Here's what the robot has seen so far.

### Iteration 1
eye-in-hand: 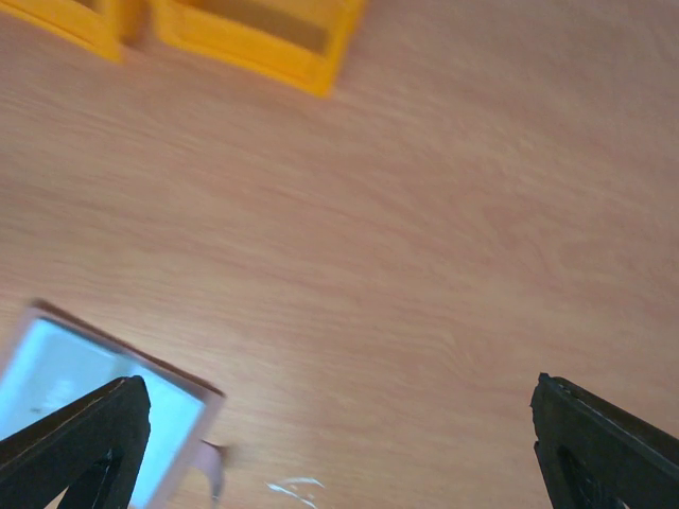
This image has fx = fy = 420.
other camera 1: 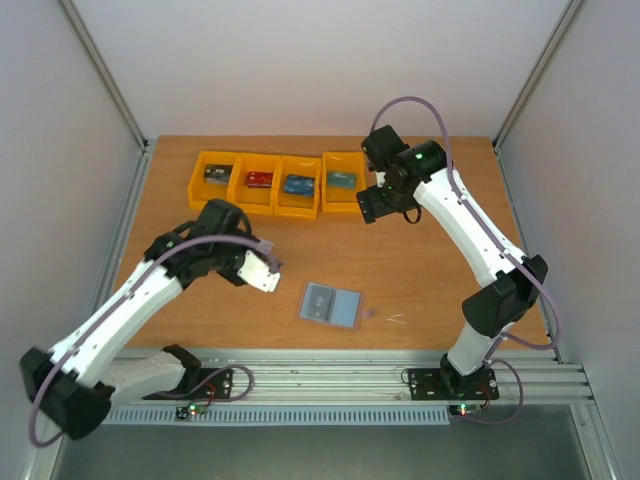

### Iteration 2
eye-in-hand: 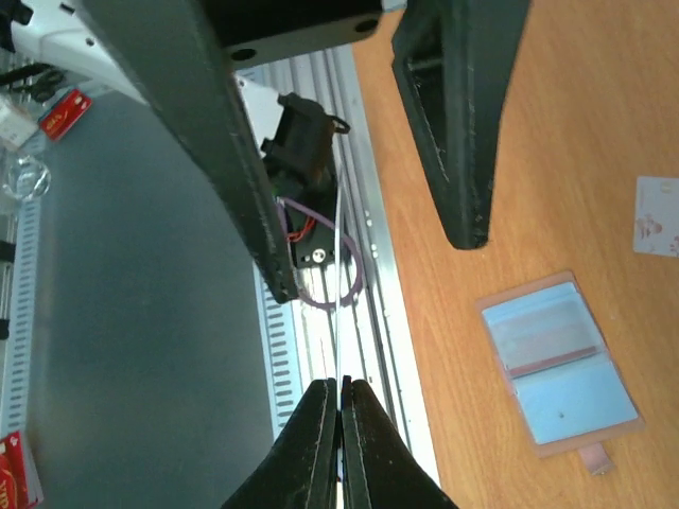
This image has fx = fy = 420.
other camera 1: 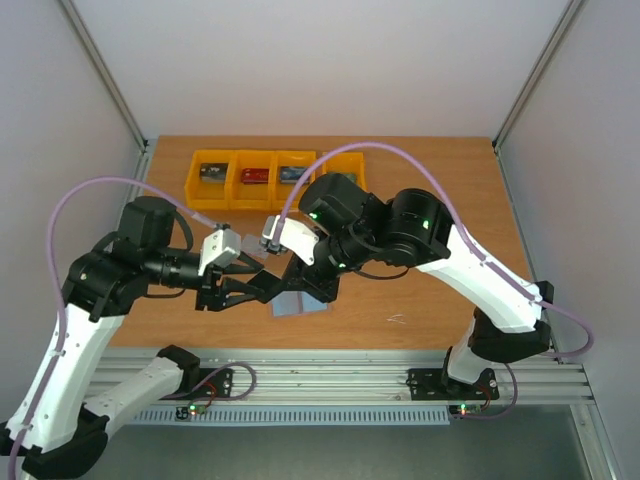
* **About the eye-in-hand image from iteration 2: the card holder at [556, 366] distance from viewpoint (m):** 0.41
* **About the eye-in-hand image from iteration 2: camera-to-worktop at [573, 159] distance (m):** 0.46
